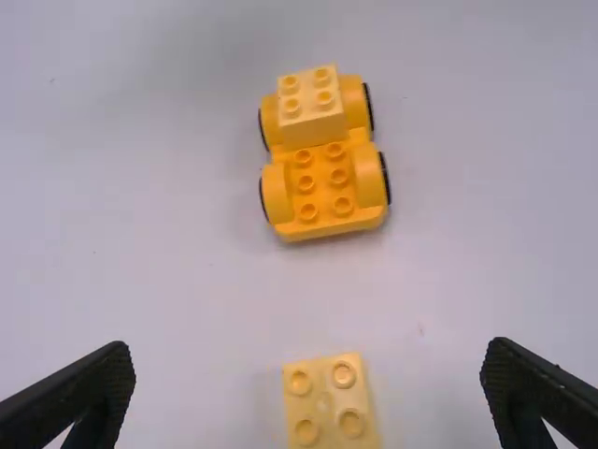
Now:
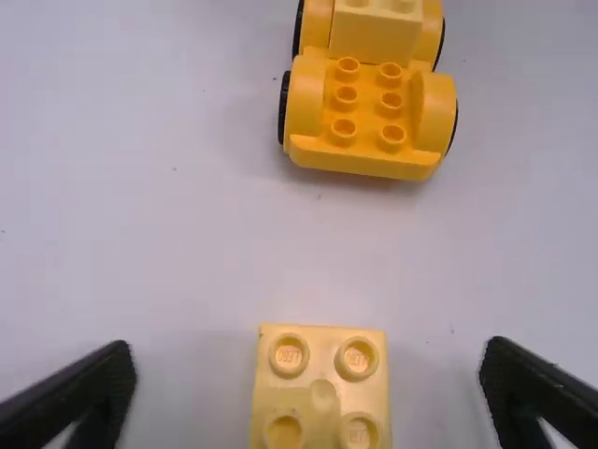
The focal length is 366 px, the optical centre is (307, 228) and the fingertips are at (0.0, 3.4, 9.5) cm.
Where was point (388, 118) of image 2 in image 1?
[338, 189]
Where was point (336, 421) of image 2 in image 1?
[336, 416]
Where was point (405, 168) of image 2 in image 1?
[361, 223]
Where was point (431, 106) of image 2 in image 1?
[362, 174]
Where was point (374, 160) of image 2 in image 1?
[336, 225]
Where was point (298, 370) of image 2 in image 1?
[307, 390]
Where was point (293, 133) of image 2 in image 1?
[276, 223]
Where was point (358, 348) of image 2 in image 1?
[343, 367]
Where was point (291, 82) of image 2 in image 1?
[264, 187]
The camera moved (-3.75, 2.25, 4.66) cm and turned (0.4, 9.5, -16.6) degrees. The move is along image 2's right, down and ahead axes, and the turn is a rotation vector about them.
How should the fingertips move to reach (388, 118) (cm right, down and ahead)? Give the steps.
In image 1: (338, 189)
Lens distortion: small
Corrected for the turn = (338, 189) rotated by (-0.4, -9.5, 16.6) degrees = (287, 193)
Shift in x = 287 - 388 = -101 px
Pixels from centre = 287 - 307 = -20 px
Depth = (focal length · move right - pixels from centre · move ahead) / shift = (366 · (-3.75) - (-20) · 4.66) / (-101) = (-1372.5 - (-93.2)) / (-101) = -1279.3 / (-101) = 12.7 cm
Right of the camera = (x - centre x) · depth / focal length = (388 - 307) · 12.7 / 366 = 2.8 cm
Down from the camera = (y - centre y) · depth / focal length = (118 - 228) · 12.7 / 366 = -3.8 cm
From the fingertips = (right, down, depth) - fingertips = (2.8, -3.8, 12.7) - (0.0, 3.4, 9.5) = (2.8, -7.2, 3.2) cm
Would closing now pinch that exact spot? no
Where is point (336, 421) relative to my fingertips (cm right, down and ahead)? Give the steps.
In image 1: (336, 416)
Lens distortion: small
Corrected for the turn = (336, 416) rotated by (-0.4, -9.5, 16.6) degrees = (220, 413)
Shift in x = 220 - 336 = -116 px
Pixels from centre = 220 - 307 = -87 px
Depth = (focal length · move right - pixels from centre · move ahead) / shift = (366 · (-3.75) - (-87) · 4.66) / (-116) = (-1372.5 - (-405.42)) / (-116) = -967.08 / (-116) = 8.3 cm
Right of the camera = (x - centre x) · depth / focal length = (336 - 307) · 8.3 / 366 = 0.7 cm
Down from the camera = (y - centre y) · depth / focal length = (421 - 228) · 8.3 / 366 = 4.4 cm
From the fingertips = (right, down, depth) - fingertips = (0.7, 4.4, 8.3) - (0.0, 3.4, 9.5) = (0.7, 1.0, -1.2) cm
Would closing now pinch that exact spot? yes
